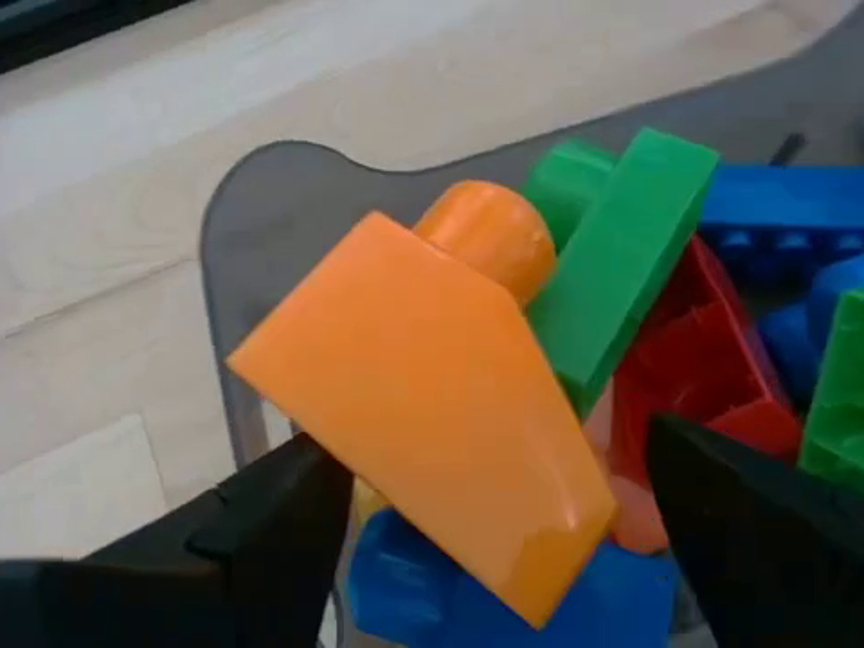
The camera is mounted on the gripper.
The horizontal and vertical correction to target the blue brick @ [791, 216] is 3.0 inches to the right and 1.3 inches up.
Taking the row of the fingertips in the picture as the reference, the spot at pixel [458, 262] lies above it.
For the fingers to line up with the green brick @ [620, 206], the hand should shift 1.1 inches to the right.
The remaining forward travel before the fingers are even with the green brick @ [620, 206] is 1.4 inches.
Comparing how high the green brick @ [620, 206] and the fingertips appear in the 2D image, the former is higher.
